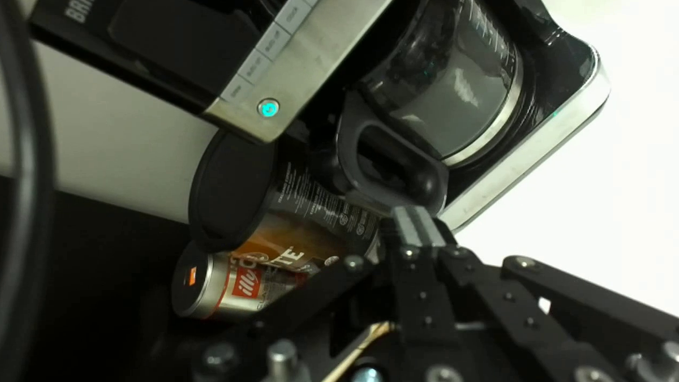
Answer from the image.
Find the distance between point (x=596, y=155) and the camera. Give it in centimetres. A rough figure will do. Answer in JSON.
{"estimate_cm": 32}

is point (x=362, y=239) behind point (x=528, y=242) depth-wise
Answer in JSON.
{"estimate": true}

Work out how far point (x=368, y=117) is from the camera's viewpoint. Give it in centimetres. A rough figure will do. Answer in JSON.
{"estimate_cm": 28}

